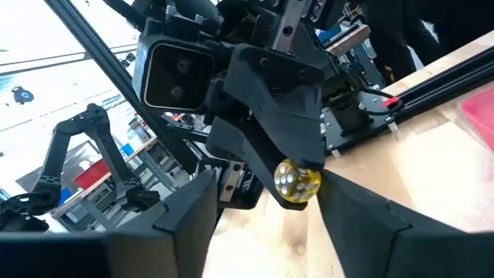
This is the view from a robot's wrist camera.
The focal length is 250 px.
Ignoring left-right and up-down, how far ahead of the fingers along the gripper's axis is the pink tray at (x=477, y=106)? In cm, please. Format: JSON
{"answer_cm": 16.8}
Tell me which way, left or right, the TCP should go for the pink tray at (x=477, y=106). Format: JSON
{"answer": "right"}
